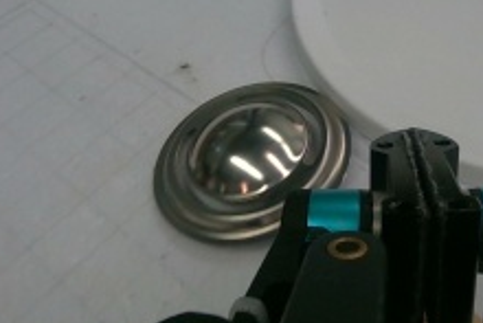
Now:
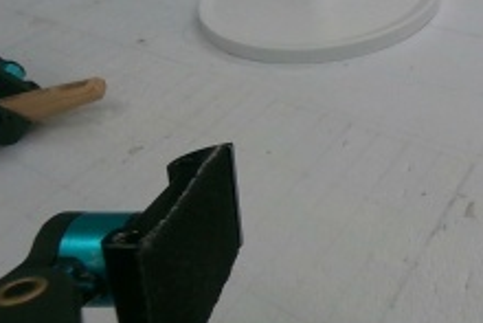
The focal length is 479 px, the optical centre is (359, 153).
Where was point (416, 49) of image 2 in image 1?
out of view
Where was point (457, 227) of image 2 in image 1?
out of view
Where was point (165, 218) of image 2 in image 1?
on the gripper
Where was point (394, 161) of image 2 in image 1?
out of view
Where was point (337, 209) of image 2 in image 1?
out of view
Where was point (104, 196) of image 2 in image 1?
out of view
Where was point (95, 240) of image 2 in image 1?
on the gripper
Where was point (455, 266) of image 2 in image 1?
out of view
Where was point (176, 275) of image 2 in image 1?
on the gripper
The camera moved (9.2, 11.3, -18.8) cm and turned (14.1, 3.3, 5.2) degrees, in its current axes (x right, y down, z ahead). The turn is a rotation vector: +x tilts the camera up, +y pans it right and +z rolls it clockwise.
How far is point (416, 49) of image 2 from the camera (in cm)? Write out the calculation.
Match in image 1: out of view, so can't triangulate
Depth by eye ≈ 35.0 cm
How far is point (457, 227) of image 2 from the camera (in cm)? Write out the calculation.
Match in image 1: out of view, so can't triangulate
Depth by eye ≈ 22.8 cm
